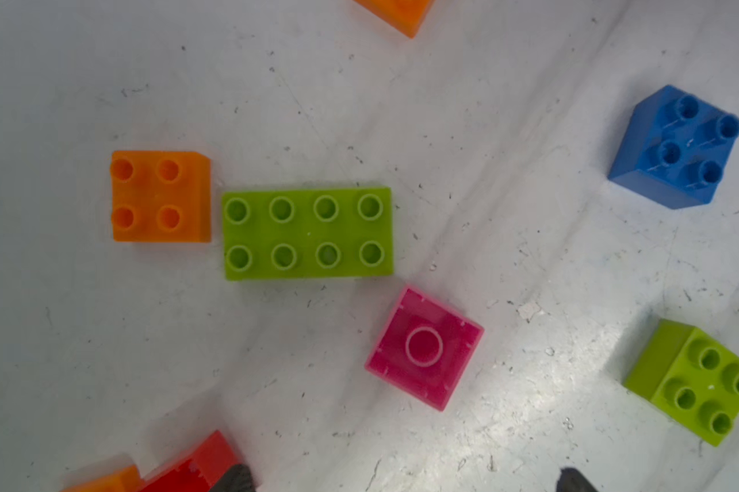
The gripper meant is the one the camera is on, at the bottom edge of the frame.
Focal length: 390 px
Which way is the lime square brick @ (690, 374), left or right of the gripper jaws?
right
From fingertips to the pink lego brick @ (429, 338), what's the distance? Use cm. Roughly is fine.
about 5 cm
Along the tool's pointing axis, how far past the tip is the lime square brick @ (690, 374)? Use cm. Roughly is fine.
about 5 cm
